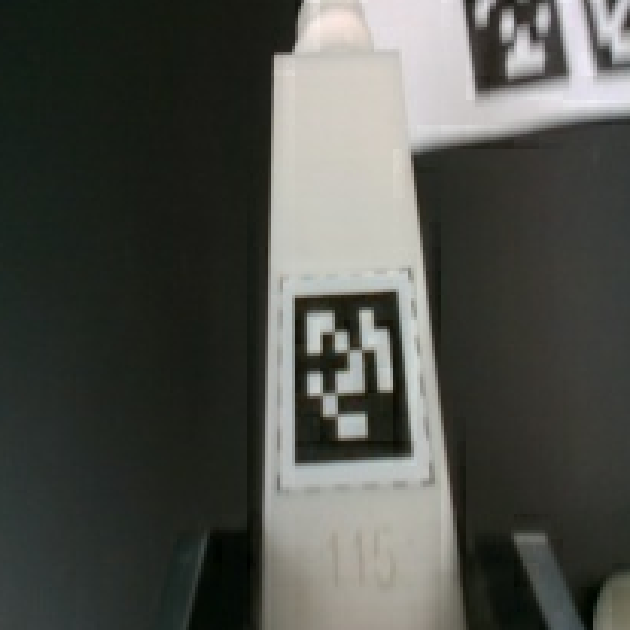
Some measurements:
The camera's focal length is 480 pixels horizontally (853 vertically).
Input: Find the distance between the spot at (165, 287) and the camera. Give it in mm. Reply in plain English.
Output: Approximately 208 mm.
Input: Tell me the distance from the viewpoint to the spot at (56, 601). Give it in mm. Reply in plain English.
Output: The depth is 187 mm.
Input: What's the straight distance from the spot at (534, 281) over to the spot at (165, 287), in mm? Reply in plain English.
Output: Somewhere around 164 mm.
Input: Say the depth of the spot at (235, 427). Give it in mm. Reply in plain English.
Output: About 200 mm.
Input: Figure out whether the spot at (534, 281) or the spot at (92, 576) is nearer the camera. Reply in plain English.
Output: Pretty sure it's the spot at (92, 576).
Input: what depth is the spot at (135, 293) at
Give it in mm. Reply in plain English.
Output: Estimated at 207 mm.
